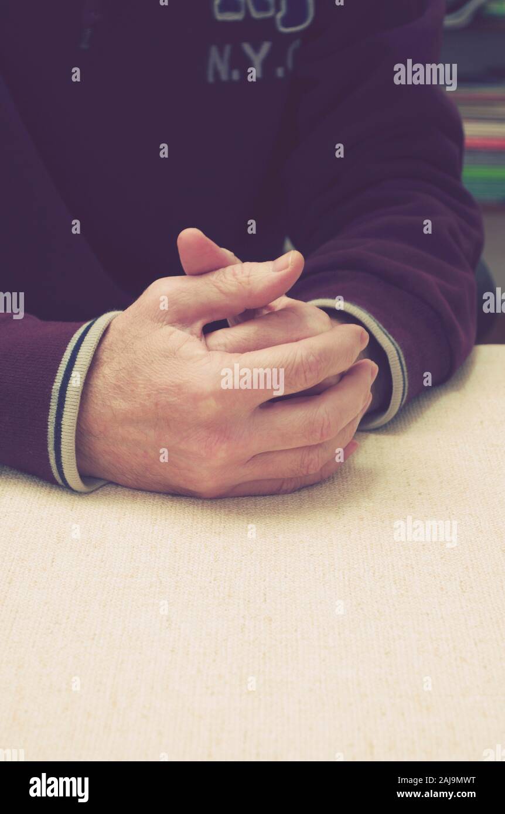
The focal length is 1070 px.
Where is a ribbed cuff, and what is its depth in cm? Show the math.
Pixel: (70, 405)
Endpoints: (60, 485), (86, 322)
Span in pixels = sqrt((86 - 60)^2 + (485 - 322)^2) = 165 px
True span ≈ 8.3 cm
Distance from the camera = focal length * true span / span in pixels = 1070 * 8.3 / 165 = 53.8 cm
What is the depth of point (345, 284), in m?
0.634
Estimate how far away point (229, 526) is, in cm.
52.5
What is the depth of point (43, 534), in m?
0.516
